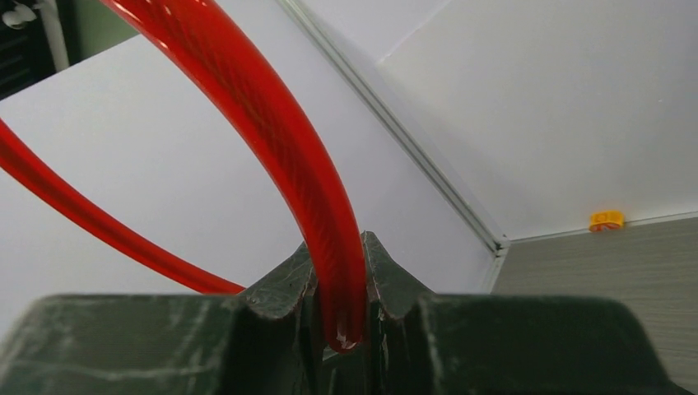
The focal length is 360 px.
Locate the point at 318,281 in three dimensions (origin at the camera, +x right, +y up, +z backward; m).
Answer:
(-0.009, -0.022, -0.096)

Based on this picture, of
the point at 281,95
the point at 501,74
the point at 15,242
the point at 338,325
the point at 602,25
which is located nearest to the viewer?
the point at 281,95

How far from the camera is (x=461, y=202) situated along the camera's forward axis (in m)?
0.98

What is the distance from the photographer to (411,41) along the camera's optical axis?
2.499 ft

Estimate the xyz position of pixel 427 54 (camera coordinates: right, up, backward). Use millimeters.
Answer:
(164, 309, -761)

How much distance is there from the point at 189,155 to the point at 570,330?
691mm

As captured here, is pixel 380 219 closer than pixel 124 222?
No

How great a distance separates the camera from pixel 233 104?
74mm

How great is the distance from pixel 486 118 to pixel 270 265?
1.820ft

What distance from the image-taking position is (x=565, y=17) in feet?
1.91

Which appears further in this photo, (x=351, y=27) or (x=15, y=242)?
(x=351, y=27)

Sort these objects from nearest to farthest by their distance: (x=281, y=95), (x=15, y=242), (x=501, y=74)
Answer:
(x=281, y=95) < (x=15, y=242) < (x=501, y=74)

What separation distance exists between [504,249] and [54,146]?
97.1cm

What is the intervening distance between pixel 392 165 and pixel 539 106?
351mm

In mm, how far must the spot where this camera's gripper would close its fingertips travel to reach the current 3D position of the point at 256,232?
556

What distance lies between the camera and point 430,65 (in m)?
0.77

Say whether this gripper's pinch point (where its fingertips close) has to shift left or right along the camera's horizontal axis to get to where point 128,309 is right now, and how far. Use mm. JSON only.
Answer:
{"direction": "left", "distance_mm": 18}

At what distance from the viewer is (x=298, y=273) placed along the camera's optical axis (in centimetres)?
9.7

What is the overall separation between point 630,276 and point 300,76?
30.29 inches

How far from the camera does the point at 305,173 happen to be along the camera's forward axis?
79mm

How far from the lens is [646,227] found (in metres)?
0.68

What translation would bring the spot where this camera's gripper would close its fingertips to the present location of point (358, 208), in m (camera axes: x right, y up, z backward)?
(0.020, -0.006, -0.666)

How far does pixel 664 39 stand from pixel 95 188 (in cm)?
90.4

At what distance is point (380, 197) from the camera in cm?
85.9

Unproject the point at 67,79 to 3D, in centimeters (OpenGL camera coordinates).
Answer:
(-46.1, 19.4, -57.2)

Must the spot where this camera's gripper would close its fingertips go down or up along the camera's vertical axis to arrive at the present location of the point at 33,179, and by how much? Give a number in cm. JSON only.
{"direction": "up", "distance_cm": 2.4}

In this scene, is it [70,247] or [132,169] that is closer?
[70,247]
